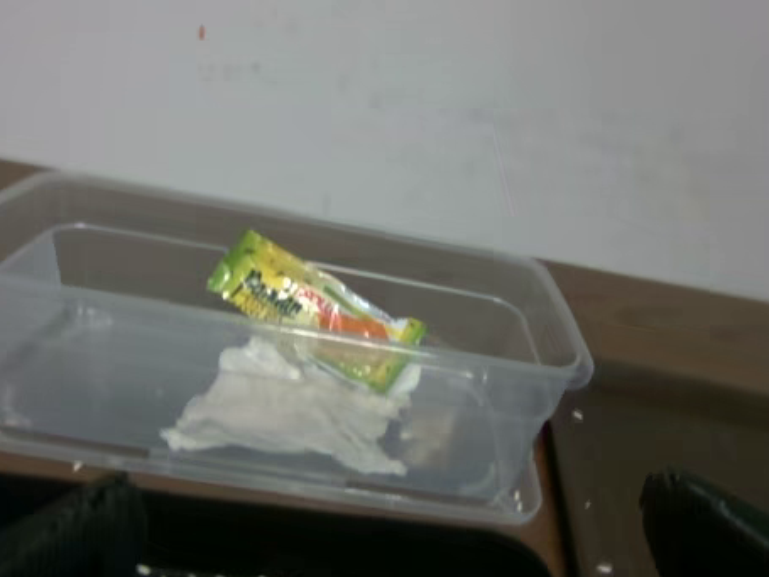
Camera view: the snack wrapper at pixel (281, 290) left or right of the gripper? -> Relative to the end effector, the snack wrapper at pixel (281, 290) falls on the left.
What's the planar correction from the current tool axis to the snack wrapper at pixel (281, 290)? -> The alignment correction needed for the snack wrapper at pixel (281, 290) in gripper coordinates is 2.7 in left and 2.8 in down.
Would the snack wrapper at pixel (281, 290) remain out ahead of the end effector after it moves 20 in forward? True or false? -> false
